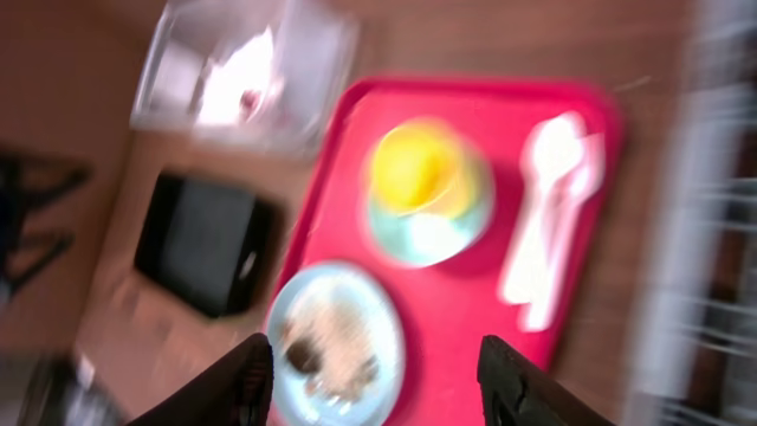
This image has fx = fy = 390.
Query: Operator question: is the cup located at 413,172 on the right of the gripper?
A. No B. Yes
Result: B. Yes
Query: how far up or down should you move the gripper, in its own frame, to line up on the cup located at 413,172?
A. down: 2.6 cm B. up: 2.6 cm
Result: A. down: 2.6 cm
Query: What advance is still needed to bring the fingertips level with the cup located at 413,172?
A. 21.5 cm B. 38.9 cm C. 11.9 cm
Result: A. 21.5 cm
